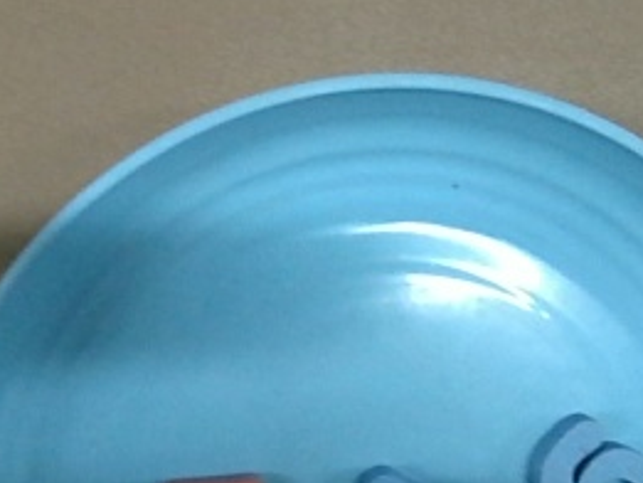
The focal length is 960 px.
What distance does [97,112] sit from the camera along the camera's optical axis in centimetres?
21.5

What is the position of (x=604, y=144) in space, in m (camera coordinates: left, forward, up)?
(-0.058, 0.193, 0.020)

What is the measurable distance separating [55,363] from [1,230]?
0.113 ft

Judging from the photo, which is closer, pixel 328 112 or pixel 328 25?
pixel 328 112

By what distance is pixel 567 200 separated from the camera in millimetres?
205

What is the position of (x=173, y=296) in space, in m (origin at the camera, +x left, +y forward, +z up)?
(0.032, 0.208, -0.012)

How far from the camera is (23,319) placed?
0.644 feet

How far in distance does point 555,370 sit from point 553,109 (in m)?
0.060

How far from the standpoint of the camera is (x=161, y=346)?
0.210 metres

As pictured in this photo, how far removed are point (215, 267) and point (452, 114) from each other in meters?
0.060

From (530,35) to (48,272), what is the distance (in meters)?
0.118

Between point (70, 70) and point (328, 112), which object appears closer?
point (328, 112)

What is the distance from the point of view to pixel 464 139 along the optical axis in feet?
0.659

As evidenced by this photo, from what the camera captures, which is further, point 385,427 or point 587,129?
point 385,427

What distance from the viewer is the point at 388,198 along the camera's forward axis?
208mm

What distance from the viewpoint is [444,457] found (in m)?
0.213

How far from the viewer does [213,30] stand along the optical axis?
0.215 meters

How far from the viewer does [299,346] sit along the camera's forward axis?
0.696 feet

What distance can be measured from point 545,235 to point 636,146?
0.029 m

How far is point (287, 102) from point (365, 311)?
2.02 inches

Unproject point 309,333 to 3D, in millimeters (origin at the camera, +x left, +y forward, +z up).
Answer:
(2, 212, -20)
